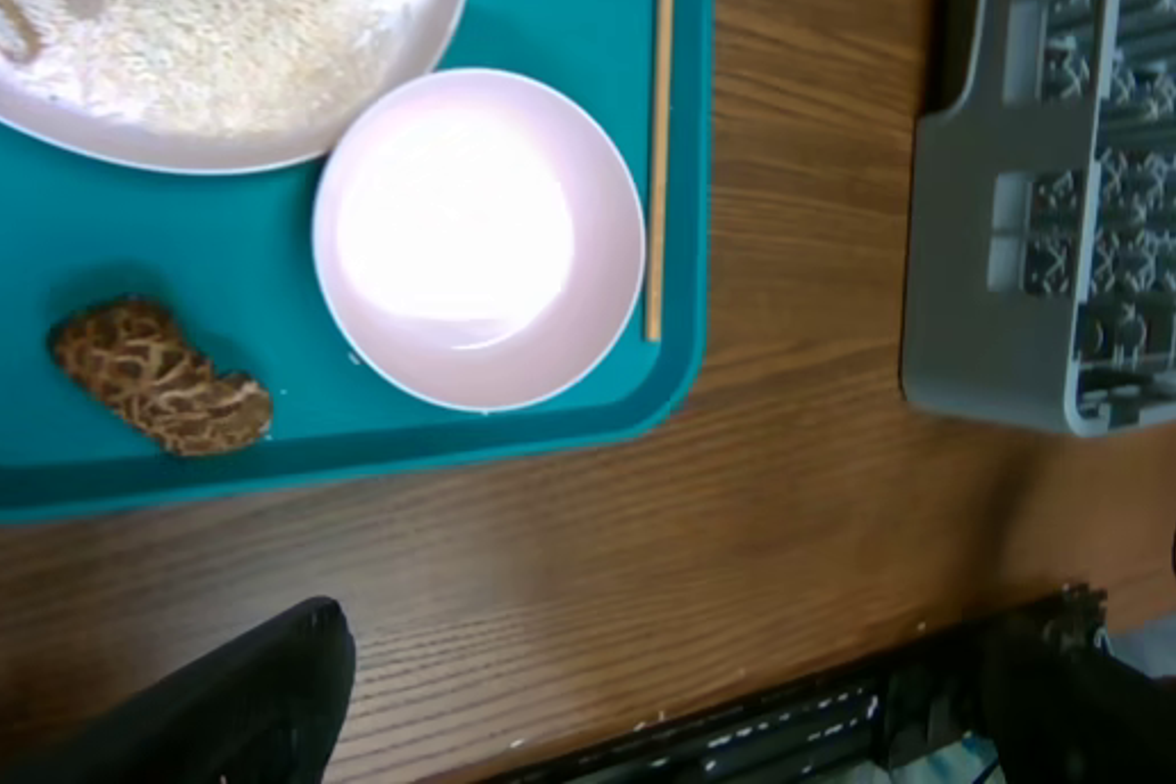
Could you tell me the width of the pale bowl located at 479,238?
4.7 inches or so.
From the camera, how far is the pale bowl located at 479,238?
11.5 inches from the camera.
